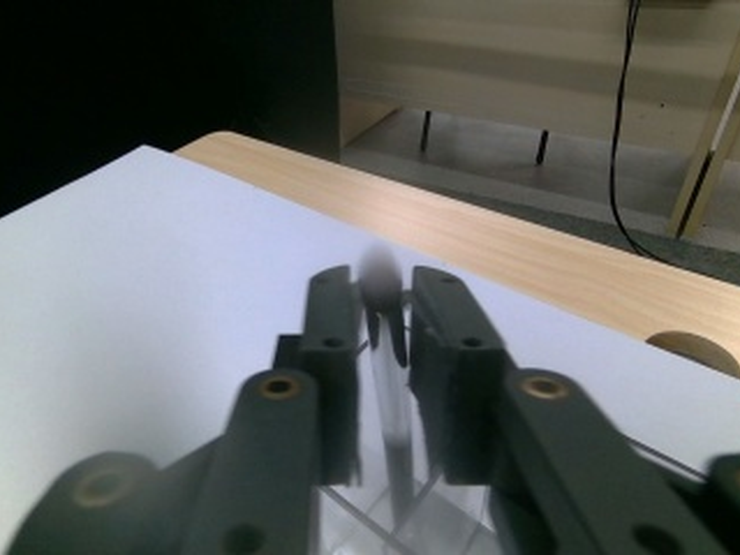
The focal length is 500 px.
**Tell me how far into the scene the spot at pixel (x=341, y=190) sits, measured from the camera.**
approx. 0.480 metres

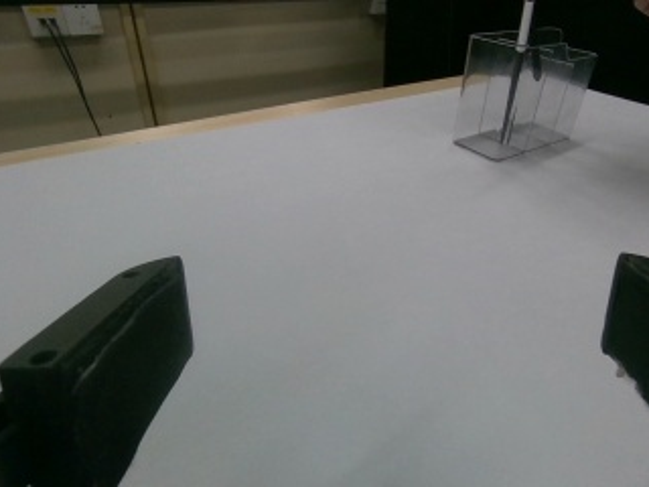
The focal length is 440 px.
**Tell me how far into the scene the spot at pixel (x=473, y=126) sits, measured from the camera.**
approx. 0.409 metres

